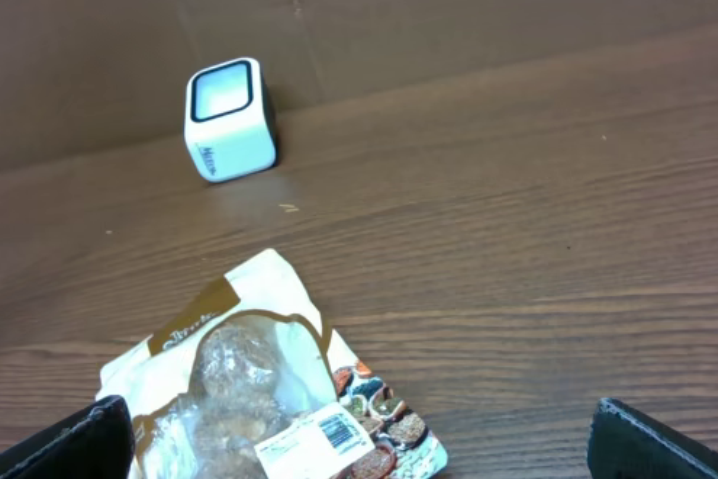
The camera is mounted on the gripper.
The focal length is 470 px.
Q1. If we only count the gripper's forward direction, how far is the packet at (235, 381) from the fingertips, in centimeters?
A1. Approximately 14.4 cm

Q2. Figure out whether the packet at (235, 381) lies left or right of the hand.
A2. Left

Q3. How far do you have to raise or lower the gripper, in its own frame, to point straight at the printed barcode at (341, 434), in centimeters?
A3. Down 10.2 cm

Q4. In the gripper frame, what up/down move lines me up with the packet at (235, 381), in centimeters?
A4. Down 11.0 cm

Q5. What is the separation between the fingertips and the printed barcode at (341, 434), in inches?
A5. Approximately 5.5 in

